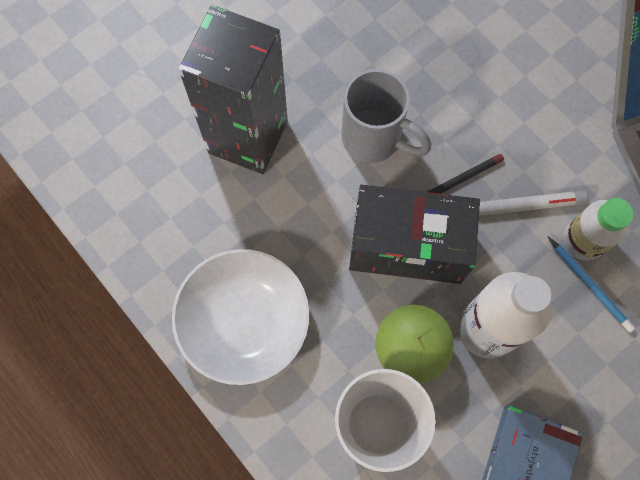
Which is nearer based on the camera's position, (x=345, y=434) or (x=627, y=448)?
(x=345, y=434)

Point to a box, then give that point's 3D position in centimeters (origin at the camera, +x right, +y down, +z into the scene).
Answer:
[414, 234], at (9.2, -0.5, 74.5)

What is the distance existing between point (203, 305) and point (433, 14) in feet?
1.420

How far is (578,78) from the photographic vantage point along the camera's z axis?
0.881 m

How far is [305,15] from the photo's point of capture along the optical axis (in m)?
0.902

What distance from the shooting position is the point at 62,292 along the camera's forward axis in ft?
4.966

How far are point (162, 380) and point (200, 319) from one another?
2.365ft

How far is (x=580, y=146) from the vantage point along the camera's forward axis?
0.858 m

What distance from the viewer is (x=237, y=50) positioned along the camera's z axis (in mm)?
673

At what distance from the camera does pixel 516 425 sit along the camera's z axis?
74.7cm

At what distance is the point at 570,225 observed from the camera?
0.810m

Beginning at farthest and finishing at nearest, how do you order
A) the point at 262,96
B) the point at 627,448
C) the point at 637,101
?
the point at 637,101 → the point at 627,448 → the point at 262,96

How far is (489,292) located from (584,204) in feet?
0.742

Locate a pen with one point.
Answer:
(467,174)

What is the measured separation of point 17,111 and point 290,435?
1.550ft

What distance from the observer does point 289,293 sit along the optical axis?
79.2 cm

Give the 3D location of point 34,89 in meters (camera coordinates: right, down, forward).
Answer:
(-0.325, -0.172, 0.875)

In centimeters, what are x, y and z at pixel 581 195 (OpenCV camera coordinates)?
(28.1, -4.8, 82.6)

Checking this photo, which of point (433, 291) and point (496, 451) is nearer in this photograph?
point (496, 451)
